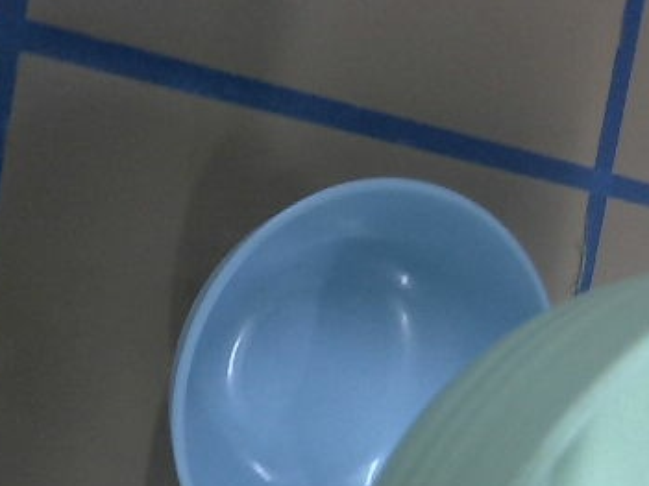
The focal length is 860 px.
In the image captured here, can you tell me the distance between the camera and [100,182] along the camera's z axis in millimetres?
280

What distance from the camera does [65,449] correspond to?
0.278m

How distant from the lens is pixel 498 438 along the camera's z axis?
0.375ft

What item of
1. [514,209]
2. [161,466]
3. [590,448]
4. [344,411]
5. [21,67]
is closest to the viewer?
[590,448]

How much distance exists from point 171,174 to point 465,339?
0.122 metres

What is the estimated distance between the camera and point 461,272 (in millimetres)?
306

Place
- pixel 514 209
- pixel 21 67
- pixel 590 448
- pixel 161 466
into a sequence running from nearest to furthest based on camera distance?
pixel 590 448 < pixel 21 67 < pixel 161 466 < pixel 514 209

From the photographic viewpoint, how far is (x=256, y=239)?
0.834 feet

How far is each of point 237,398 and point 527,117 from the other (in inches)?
6.43

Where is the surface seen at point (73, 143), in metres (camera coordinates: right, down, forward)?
(-0.081, -0.032, 0.276)

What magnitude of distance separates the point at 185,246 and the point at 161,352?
0.122ft

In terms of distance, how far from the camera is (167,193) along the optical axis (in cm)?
29.0

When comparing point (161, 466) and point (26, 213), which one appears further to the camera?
point (161, 466)

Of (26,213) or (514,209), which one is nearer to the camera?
(26,213)

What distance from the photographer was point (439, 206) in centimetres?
28.1

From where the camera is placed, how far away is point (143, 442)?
0.290 meters

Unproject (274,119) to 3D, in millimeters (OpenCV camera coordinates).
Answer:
(-18, -43, 306)

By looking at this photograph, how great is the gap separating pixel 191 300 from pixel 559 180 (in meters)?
0.164

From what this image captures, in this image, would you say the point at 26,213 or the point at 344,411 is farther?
the point at 344,411

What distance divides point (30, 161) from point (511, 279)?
0.164 meters

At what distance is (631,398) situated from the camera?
168mm

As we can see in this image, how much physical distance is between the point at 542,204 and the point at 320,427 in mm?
132

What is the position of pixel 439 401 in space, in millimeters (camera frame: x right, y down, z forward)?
(19, 26, 139)
